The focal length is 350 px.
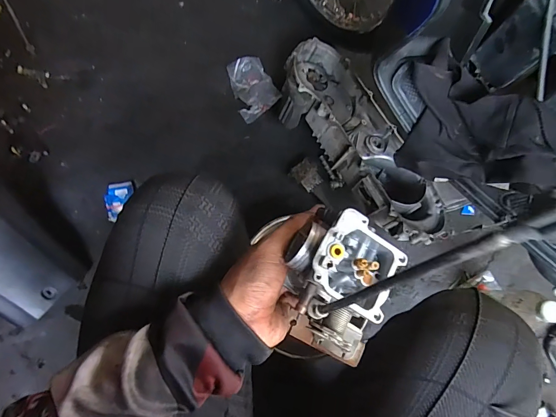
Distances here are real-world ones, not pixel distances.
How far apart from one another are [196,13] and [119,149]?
40.5 centimetres

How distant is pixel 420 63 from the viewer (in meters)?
0.474

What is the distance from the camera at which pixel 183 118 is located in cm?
78.4

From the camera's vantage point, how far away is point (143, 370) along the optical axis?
0.914ft

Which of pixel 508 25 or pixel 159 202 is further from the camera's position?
pixel 508 25

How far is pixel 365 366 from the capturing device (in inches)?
15.18

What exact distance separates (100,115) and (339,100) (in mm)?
531

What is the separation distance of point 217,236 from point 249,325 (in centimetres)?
8.6

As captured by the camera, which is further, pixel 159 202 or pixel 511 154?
pixel 511 154

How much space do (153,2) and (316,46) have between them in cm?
44.3

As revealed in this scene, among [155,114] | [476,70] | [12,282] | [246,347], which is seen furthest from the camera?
[155,114]

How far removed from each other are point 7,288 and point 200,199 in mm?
528

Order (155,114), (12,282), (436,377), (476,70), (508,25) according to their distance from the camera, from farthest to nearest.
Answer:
(155,114) > (12,282) > (476,70) > (508,25) > (436,377)

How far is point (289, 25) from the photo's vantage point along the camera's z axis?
85.7cm

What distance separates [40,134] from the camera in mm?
734

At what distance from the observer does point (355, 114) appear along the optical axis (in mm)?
773

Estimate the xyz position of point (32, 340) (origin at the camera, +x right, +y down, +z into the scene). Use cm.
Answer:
(-48.5, 26.1, 68.3)

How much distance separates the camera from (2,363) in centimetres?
67.2

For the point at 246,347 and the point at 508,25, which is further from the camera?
the point at 508,25

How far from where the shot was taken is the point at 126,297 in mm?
315

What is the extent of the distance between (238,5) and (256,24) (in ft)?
0.250

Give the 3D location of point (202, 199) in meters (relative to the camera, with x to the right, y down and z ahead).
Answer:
(-0.070, -0.008, 0.319)

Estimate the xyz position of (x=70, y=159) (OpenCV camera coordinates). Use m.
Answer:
(-0.435, -0.102, 0.726)
